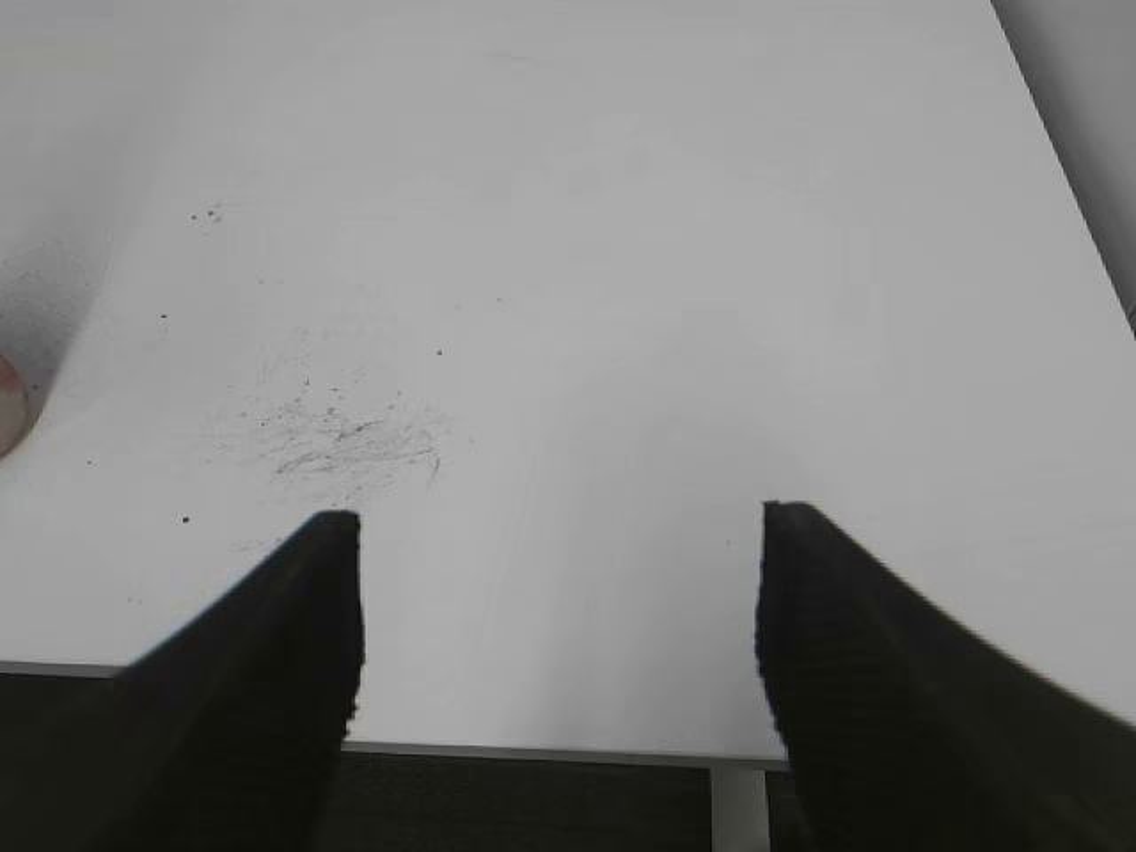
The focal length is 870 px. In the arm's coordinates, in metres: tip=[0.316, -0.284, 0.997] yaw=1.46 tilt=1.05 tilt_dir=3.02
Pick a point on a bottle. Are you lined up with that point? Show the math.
Bottle: pixel (9, 400)
Going straight down, the gripper lands at: (542, 845)
Offset right in the picture ≈ -0.237 m
Offset up in the picture ≈ 0.180 m
Picture right, in the arm's axes = (cos(yaw), sin(yaw)) = (cos(1.46), sin(1.46)) = (0.111, 0.994)
Picture up, in the arm's axes = (-sin(yaw), cos(yaw)) = (-0.994, 0.111)
Move = offset right × picture right + offset up × picture up = -0.237 × (0.111, 0.994) + 0.180 × (-0.994, 0.111) = (-0.205, -0.216) m
Target = tip + move = (0.316, -0.284) + (-0.205, -0.216) = (0.111, -0.500) m
Distance to move = √((-0.205)² + (-0.216)²) = 0.298 m
Lined up (within 0.02 m)? 0.298 ≥ 0.02, so no
